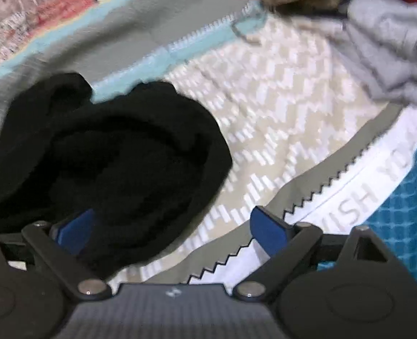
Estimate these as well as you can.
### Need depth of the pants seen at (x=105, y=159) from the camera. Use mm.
203 millimeters

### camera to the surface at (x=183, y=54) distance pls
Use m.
0.329 meters

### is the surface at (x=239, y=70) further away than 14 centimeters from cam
Yes

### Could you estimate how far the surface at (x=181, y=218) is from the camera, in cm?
16.7 centimeters

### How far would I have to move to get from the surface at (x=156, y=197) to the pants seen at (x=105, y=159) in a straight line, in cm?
5.7 centimeters

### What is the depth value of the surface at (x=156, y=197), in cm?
18.3 centimeters

